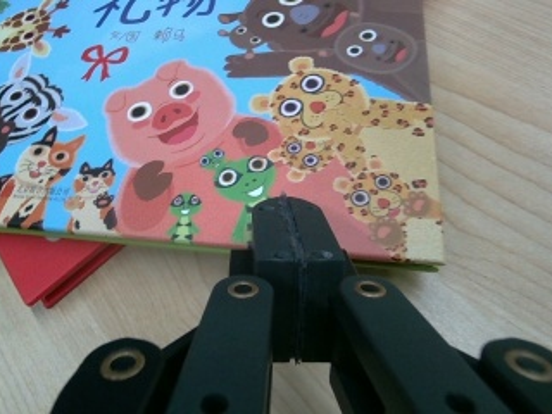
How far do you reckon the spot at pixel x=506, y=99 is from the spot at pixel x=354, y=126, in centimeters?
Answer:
Roughly 6.9 centimeters.
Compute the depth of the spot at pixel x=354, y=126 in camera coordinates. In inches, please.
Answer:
Maybe 5.0 inches.
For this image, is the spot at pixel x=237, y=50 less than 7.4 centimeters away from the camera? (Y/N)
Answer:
N
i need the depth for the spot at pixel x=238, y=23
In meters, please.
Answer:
Maybe 0.158 meters.
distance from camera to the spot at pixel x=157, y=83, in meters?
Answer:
The depth is 0.147 meters.
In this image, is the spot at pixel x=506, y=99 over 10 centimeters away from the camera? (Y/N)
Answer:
Y
